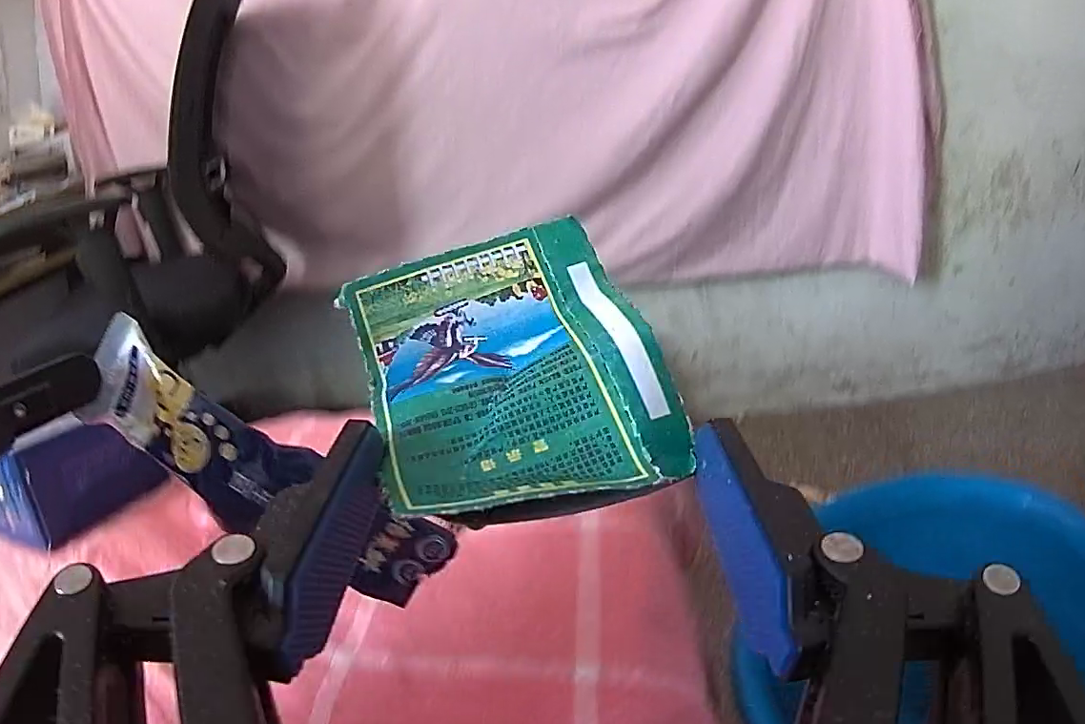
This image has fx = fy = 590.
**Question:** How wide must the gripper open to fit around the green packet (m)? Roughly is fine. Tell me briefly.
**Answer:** Maybe 0.06 metres.

